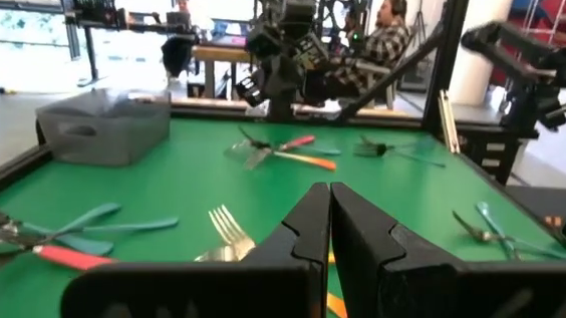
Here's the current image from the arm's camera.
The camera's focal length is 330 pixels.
To line the hand up with the red handle @ (80, 261), how far left or right, and how far up or down (centimeters)? No need to be exact.
left 22 cm, down 16 cm

How far away from the viewer does the red handle @ (80, 261) sit (centimeters)? No need to be exact.
30 cm

